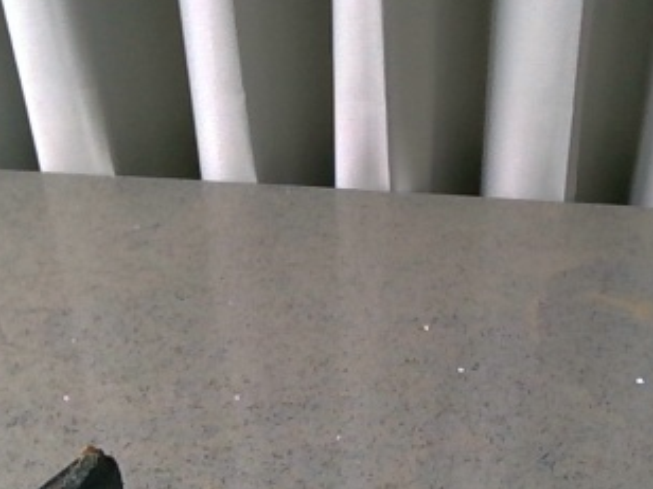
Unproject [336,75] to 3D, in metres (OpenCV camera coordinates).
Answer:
(0.009, -0.137, 0.701)

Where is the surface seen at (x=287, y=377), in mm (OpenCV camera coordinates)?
(-23, 81, 511)

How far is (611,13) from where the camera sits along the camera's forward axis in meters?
0.643

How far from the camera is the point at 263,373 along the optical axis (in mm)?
516

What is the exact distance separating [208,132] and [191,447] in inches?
14.03

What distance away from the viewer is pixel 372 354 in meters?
0.531

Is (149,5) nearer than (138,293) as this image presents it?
No

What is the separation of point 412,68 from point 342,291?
19.8 centimetres

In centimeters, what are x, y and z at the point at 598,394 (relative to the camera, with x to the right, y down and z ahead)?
(16.1, 8.9, 48.7)

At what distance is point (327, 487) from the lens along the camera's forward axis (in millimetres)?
426

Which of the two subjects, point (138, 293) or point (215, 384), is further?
point (138, 293)

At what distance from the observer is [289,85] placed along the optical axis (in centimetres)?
72.5

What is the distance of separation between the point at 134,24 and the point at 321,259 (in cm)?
26.0

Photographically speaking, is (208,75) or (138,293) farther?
(208,75)

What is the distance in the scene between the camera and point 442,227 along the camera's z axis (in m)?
0.691

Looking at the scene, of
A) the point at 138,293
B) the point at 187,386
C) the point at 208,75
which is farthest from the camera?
the point at 208,75

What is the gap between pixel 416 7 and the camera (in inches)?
25.82

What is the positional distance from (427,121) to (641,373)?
0.976 ft

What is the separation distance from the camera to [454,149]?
0.741 meters

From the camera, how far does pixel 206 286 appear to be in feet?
2.015

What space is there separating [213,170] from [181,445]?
354 millimetres

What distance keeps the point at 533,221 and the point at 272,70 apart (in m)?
0.249

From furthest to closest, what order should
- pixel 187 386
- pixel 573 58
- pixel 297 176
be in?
1. pixel 297 176
2. pixel 573 58
3. pixel 187 386
